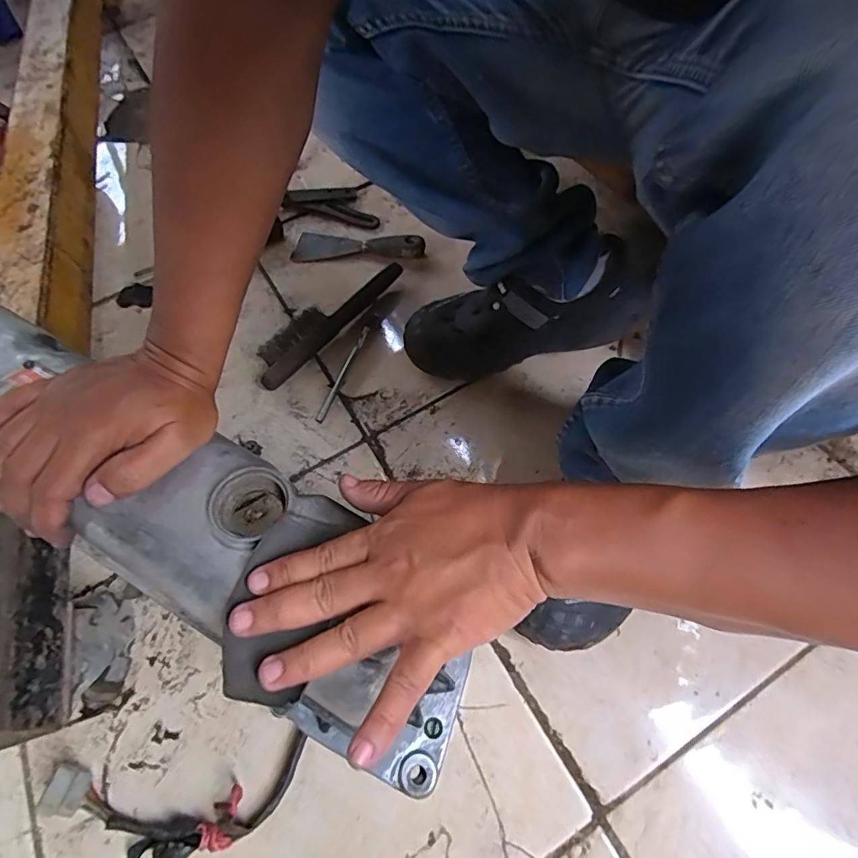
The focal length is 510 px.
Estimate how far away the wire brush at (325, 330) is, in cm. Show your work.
Opposite edges: (260, 383), (397, 263)
True span across the line of sight: about 23.5 cm
Span in pixels = sqrt((397 - 260)^2 + (383 - 263)^2) = 182 px
Depth = focal length * true span / span in pixels = 510 * 23.5 / 182 = 65.9 cm
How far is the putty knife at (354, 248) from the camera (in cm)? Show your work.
Opposite edges: (294, 248), (425, 247)
True span across the line of sight: about 18.6 cm
Span in pixels = sqrt((425 - 294)^2 + (248 - 247)^2) = 131 px
Depth = focal length * true span / span in pixels = 510 * 18.6 / 131 = 72.4 cm
